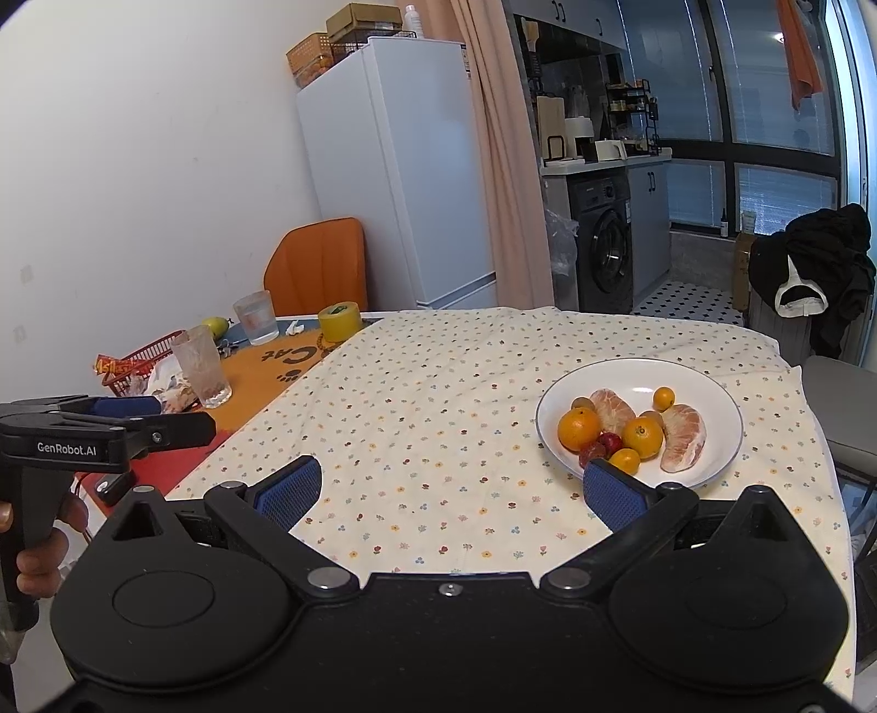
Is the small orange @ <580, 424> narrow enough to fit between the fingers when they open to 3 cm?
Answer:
no
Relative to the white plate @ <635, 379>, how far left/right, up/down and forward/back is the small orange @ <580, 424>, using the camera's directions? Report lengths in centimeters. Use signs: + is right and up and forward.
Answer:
-8.8, -3.8, -6.7
